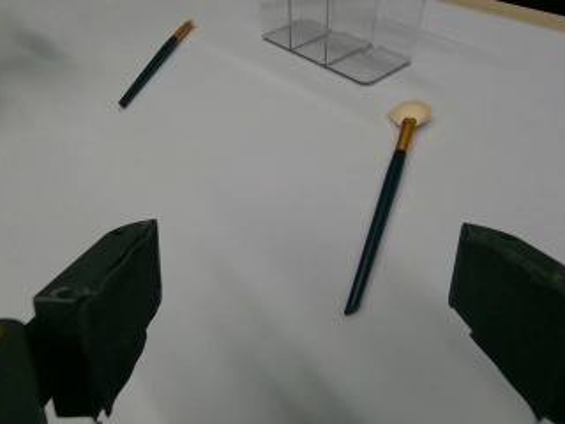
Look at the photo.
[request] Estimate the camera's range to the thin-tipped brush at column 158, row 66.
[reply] around 32.8 centimetres
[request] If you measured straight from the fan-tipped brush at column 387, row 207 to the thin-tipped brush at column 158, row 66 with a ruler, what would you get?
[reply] around 24.1 centimetres
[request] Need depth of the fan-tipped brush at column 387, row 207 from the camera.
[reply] around 20.2 centimetres
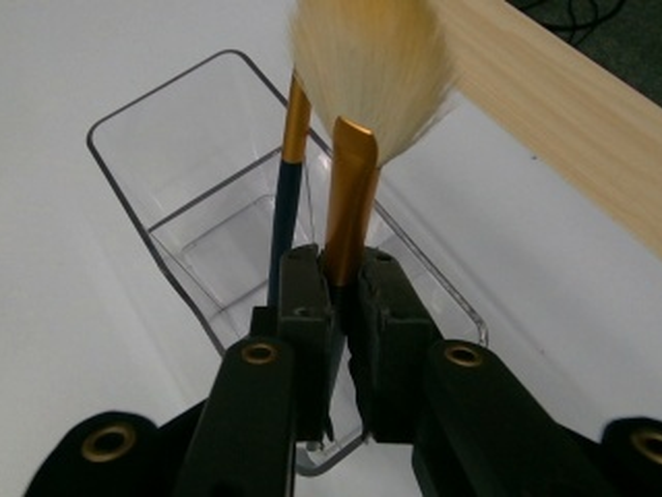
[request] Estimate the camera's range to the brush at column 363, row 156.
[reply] around 8.2 centimetres
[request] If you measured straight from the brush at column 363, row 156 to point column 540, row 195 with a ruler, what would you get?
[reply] around 19.6 centimetres
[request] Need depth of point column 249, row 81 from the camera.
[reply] around 15.7 centimetres
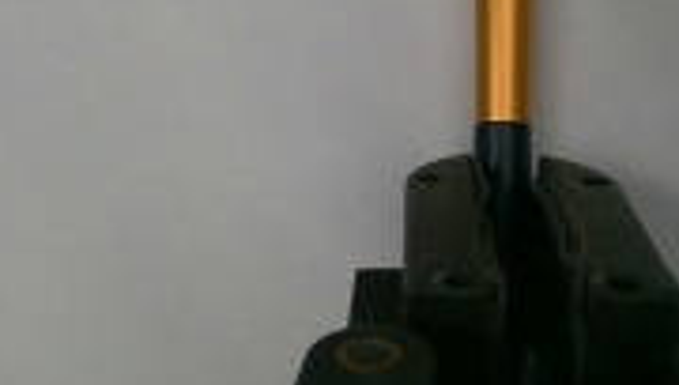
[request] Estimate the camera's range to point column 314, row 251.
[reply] around 11.5 centimetres
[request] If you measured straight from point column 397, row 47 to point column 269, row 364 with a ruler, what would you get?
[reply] around 4.7 centimetres
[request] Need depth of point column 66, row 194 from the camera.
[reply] around 12.3 centimetres
